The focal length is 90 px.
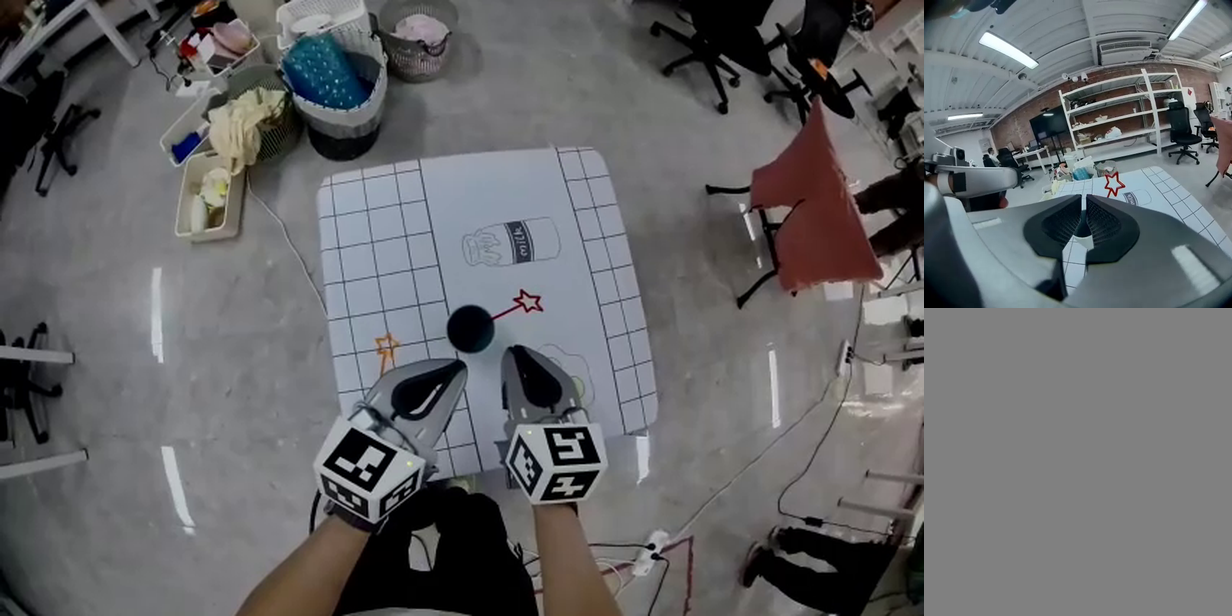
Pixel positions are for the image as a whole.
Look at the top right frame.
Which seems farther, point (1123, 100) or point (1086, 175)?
point (1123, 100)

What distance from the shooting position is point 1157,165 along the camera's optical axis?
1352 mm

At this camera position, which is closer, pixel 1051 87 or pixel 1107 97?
pixel 1107 97

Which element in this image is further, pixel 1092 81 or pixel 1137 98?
pixel 1092 81

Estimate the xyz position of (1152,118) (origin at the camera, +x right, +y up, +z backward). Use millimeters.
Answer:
(2031, 971, -1947)

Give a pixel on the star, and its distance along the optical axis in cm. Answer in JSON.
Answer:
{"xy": [1114, 184], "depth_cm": 44.6}

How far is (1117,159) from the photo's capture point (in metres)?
2.222

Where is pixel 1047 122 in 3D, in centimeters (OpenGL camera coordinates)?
(-83.3, 85.4, -235.2)

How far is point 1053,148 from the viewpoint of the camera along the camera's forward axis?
9.803 ft

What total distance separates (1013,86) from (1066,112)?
2.047 meters

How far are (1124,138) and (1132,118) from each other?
2.022ft

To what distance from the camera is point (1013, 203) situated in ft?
5.711

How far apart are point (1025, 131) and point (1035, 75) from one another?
1.975m

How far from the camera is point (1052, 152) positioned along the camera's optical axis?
3041 mm

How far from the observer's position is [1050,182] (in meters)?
2.209

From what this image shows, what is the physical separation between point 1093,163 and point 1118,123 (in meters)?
1.518

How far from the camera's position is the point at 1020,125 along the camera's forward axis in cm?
312.9

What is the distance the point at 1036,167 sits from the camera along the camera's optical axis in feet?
11.631
